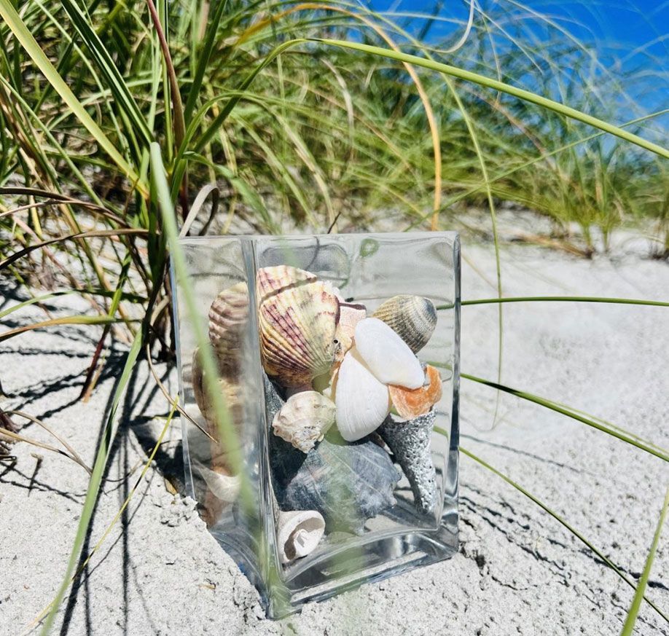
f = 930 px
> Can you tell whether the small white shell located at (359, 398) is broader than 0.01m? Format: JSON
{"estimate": true}
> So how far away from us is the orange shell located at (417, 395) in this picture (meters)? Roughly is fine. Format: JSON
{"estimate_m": 0.39}
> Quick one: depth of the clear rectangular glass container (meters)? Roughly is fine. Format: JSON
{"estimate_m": 0.38}
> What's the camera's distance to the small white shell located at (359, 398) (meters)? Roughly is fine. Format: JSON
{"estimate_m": 0.37}
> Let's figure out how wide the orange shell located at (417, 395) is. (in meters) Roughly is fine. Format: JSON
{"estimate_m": 0.02}
